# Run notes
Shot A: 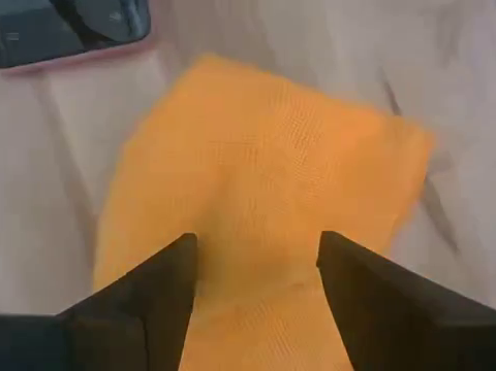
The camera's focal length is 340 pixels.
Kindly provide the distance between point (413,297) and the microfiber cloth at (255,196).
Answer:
approximately 67 millimetres
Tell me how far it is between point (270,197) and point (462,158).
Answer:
approximately 109 millimetres
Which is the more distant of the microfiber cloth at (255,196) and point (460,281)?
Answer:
point (460,281)
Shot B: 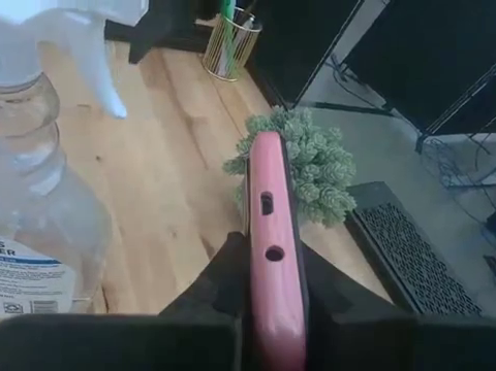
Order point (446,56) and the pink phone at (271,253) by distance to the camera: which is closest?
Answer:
the pink phone at (271,253)
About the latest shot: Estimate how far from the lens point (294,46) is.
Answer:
approximately 1729 millimetres
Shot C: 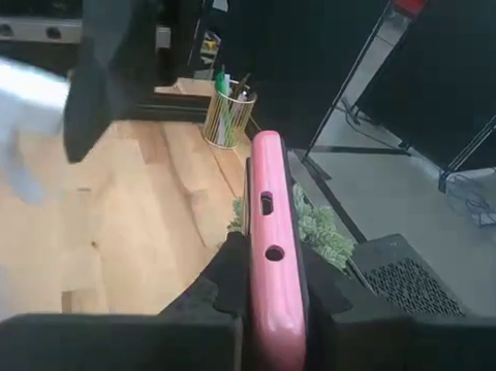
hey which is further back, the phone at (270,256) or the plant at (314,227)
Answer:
the plant
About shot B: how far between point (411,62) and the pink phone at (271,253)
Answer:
approximately 2766 millimetres
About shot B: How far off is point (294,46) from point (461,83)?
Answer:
approximately 1272 millimetres
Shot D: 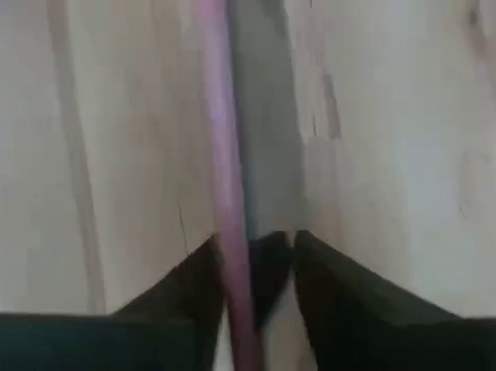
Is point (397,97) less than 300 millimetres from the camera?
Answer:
yes
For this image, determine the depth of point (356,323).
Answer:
approximately 65 millimetres
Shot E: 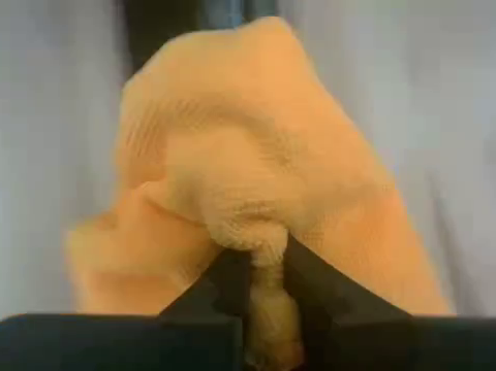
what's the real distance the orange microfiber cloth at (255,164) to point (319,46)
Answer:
approximately 116 millimetres
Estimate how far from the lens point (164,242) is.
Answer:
approximately 98 millimetres
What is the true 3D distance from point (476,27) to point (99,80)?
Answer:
approximately 203 millimetres
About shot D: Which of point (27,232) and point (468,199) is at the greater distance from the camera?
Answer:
point (468,199)
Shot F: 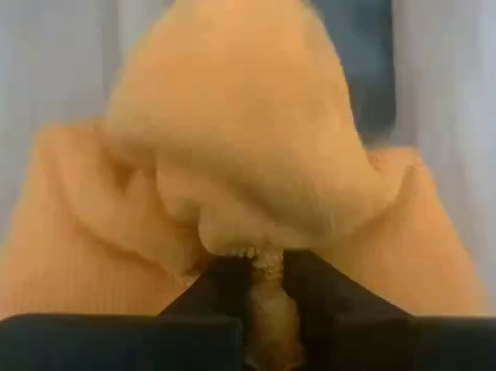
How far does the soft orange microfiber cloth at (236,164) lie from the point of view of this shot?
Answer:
approximately 85 millimetres
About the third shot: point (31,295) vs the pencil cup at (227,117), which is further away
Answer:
the pencil cup at (227,117)
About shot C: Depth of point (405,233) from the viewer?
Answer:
approximately 1824 millimetres
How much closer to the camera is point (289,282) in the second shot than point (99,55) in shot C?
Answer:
61 millimetres
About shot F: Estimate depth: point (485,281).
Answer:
approximately 126 millimetres
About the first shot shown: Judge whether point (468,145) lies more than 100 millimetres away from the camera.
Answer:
yes
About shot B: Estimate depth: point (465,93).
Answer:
approximately 2282 millimetres
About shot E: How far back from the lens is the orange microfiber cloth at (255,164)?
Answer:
approximately 91 millimetres
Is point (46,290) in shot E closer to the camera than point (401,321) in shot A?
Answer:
no
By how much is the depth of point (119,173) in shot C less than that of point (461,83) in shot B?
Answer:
1774 millimetres
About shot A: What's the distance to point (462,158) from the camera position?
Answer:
approximately 171 millimetres
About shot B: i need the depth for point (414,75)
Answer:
approximately 2439 millimetres
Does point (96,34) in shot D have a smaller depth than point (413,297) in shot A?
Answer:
no
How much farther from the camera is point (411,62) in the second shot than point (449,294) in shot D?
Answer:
2284 millimetres
